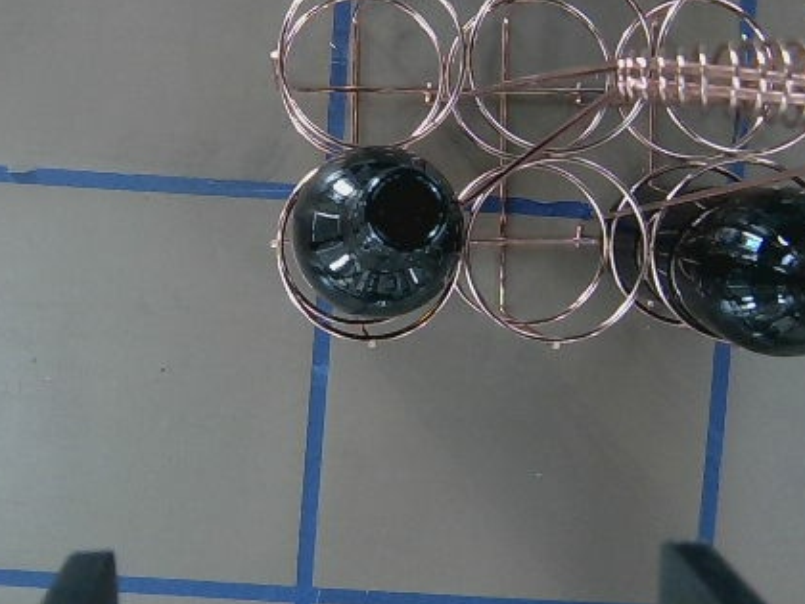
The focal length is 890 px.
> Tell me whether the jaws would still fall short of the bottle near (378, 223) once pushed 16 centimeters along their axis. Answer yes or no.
no
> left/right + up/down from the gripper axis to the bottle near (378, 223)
right by 0.6 centimeters and up by 5.3 centimeters
